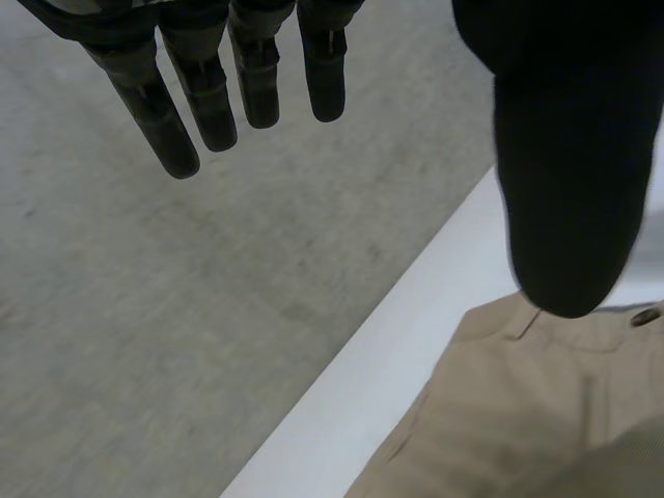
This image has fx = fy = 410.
Q1. Are the camera and pixel 414,250 less than 50 centimeters apart? True or false?
A1. False

Q2. Could you tell me how far apart pixel 348,42 and pixel 483,212 really are? Use centimetres. A rough figure will do. Answer in a sentence.
A2. That's roughly 42 centimeters.

Q3. Say the depth of pixel 117,154. Use centimetres. A rough figure will do. Tell me briefly.
A3. 63 centimeters from the camera.

Q4. What's the camera-distance offset of pixel 348,42 beyond pixel 57,380? Use centimetres. A rough figure will do. Tell me briefly.
A4. 22 centimeters behind.

Q5. Tell me: pixel 260,224 or pixel 483,301, which is nearer the camera? Tell me briefly.
A5. Should be pixel 483,301.

Q6. I want to know how far pixel 117,154 is from pixel 483,301. Use centimetres. A rough figure will do. Tell me briefly.
A6. Roughly 59 centimeters in a straight line.

